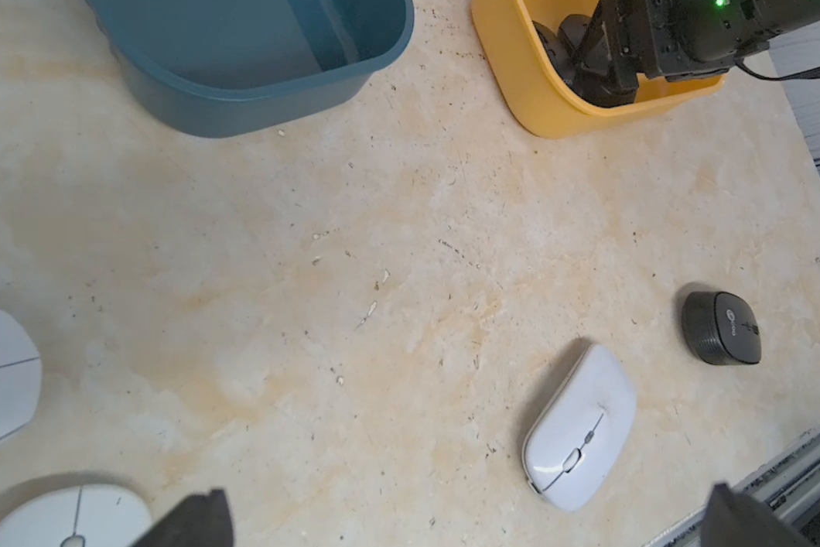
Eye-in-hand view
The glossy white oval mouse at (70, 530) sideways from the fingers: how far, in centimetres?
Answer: left: 14
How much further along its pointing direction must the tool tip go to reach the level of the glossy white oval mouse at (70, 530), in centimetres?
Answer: 6
